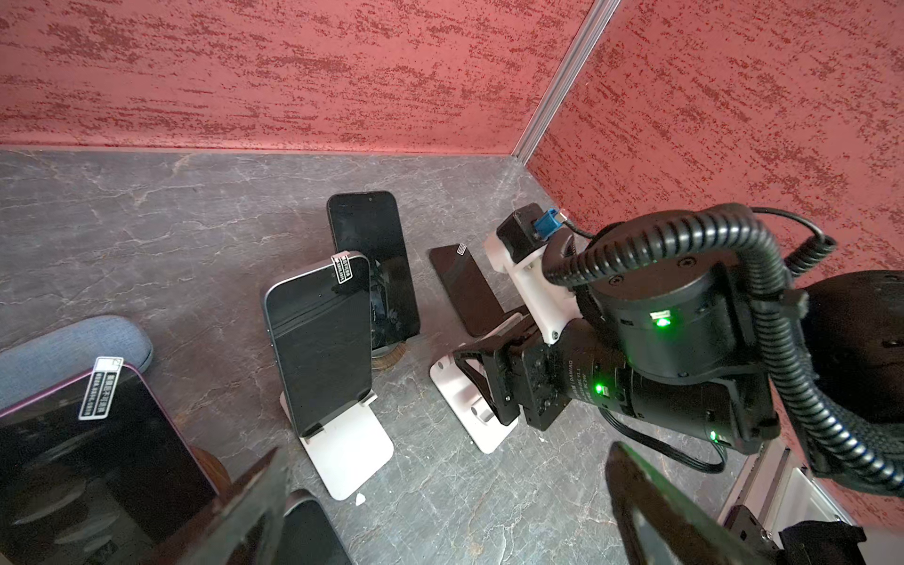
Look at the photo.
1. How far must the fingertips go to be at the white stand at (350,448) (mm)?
247 mm.
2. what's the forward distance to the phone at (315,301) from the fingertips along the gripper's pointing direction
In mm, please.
119 mm.
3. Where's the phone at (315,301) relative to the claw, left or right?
Left.
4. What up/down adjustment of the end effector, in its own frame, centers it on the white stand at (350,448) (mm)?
Down by 180 mm.
